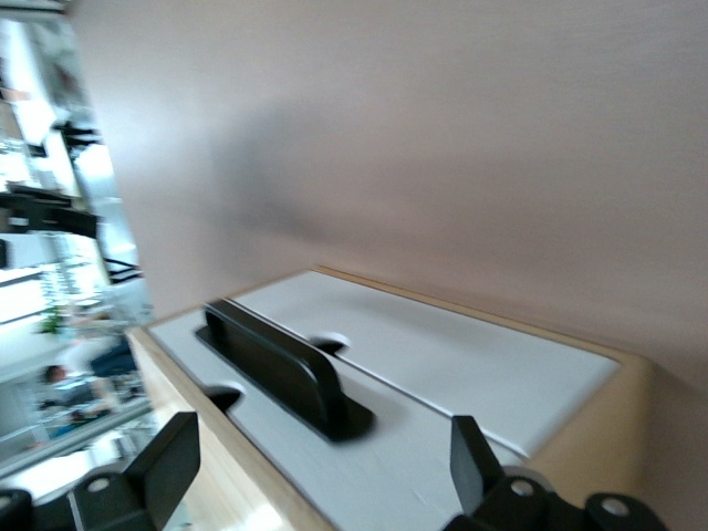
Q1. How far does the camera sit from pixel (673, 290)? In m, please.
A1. 0.219 meters

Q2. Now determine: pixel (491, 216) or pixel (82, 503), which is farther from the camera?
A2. pixel (491, 216)

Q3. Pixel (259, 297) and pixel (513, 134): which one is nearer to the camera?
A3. pixel (513, 134)

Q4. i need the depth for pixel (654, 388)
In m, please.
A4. 0.241 meters

